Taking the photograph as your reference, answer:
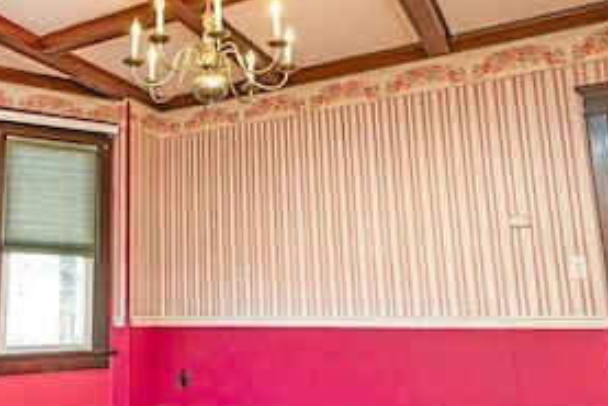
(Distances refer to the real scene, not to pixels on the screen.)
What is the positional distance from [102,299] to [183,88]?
6.11 feet

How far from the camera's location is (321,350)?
478cm

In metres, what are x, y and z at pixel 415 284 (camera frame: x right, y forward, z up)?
(0.72, 4.63, -0.55)

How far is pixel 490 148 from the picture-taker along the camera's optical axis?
4586 mm

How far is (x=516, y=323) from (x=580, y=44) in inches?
71.6

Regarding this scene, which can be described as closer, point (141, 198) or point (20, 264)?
point (20, 264)

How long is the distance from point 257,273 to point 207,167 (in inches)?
39.0

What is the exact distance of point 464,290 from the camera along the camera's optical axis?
14.8 feet

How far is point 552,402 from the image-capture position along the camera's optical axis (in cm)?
429

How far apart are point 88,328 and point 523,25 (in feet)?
12.3

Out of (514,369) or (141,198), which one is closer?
(514,369)

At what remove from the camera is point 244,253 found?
16.7ft

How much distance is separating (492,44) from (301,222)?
1.79m

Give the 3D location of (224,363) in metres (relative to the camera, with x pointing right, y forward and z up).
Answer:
(-0.65, 5.02, -1.27)

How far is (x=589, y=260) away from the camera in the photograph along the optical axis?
14.1 ft

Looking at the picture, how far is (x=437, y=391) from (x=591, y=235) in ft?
4.45

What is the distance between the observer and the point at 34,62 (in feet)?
14.3

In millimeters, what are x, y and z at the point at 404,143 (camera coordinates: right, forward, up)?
(672, 4774, 424)

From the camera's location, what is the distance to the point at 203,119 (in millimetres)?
5368

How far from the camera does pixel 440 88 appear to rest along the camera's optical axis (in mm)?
4749
